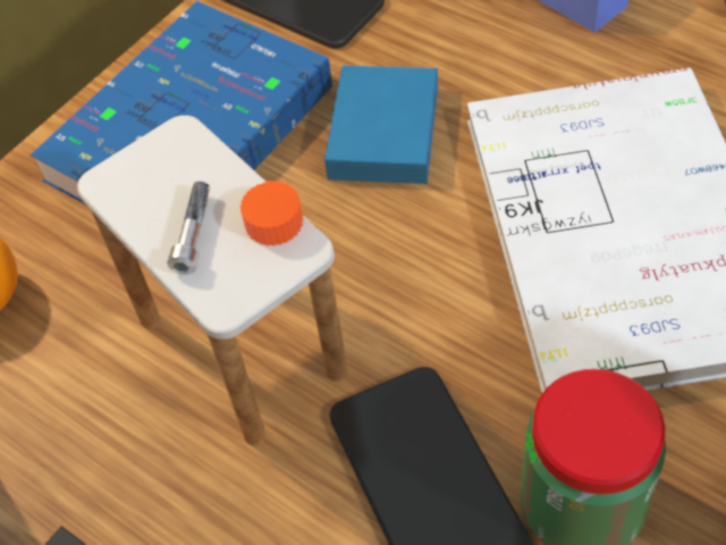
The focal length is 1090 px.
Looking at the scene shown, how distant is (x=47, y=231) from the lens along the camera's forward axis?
77.8 centimetres

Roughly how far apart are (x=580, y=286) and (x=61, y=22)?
728 millimetres

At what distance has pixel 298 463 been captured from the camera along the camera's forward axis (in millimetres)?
657

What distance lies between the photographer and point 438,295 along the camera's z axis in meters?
0.720

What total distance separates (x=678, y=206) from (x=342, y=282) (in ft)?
0.752

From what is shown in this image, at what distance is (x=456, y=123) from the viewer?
80.8 cm

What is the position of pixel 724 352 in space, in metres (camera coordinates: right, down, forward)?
(0.217, 0.048, 0.657)

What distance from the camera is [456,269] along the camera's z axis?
2.399ft

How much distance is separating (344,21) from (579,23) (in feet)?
0.607

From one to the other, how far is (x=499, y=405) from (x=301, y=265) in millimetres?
173

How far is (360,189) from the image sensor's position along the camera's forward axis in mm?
779

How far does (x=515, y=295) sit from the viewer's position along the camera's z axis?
2.346 ft

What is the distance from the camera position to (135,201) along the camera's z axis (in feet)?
1.996

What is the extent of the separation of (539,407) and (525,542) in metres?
0.096

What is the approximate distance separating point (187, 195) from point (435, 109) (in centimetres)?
26.3

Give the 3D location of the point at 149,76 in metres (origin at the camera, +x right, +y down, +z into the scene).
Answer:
(-0.160, -0.146, 0.820)

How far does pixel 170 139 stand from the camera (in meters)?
0.634

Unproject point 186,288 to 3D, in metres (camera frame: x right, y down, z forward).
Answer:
(-0.092, 0.009, 0.571)
